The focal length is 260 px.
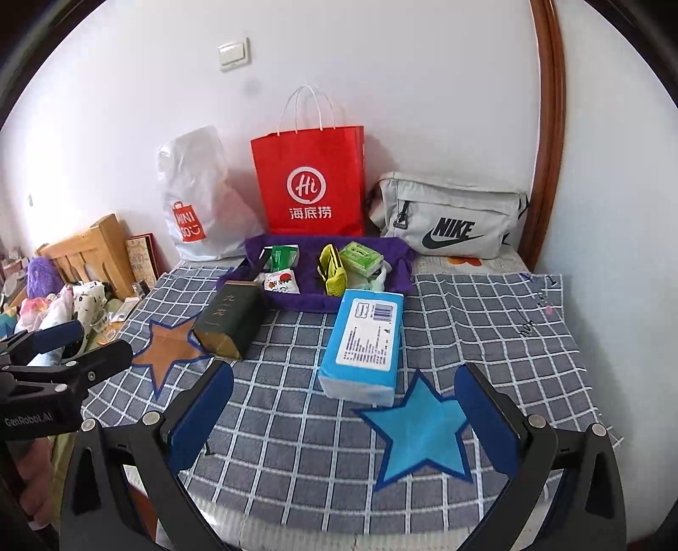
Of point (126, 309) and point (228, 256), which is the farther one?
point (126, 309)

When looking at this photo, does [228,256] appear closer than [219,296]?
No

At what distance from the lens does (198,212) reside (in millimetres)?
489

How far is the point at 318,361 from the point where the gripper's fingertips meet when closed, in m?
0.252

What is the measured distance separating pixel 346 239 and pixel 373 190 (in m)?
0.142

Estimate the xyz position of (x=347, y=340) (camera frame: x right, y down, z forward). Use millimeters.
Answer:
(3, 65, 325)

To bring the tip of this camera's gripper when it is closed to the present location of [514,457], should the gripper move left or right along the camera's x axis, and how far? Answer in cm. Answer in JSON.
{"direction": "right", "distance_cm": 5.2}

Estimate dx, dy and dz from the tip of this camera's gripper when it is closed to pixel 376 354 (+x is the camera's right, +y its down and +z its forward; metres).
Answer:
(0.037, 0.043, 0.176)

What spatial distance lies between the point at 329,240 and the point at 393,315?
293 mm

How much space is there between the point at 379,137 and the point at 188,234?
512 mm

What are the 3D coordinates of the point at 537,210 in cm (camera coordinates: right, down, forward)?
(54.6, -22.1, 56.7)

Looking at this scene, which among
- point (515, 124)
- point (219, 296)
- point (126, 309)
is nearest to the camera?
point (219, 296)

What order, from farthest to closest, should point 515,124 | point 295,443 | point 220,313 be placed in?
point 515,124 → point 220,313 → point 295,443

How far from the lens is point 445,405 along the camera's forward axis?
29.3 cm

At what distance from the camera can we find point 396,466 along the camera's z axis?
241 millimetres

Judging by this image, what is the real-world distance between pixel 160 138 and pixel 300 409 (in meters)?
0.846

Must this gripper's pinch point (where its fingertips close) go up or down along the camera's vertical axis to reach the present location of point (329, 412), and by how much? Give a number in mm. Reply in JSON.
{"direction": "down", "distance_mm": 119}

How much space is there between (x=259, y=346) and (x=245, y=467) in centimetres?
19.3

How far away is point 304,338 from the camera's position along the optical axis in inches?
16.00

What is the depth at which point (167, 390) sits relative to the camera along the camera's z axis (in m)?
0.319

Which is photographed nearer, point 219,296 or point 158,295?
point 219,296

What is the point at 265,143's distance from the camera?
474 millimetres

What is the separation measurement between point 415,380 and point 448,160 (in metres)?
0.534

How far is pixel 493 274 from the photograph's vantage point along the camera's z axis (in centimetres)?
50.6

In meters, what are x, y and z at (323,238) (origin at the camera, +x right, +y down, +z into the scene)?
(-0.047, -0.114, 0.588)

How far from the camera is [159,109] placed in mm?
500

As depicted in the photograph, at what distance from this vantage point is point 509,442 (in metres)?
0.060
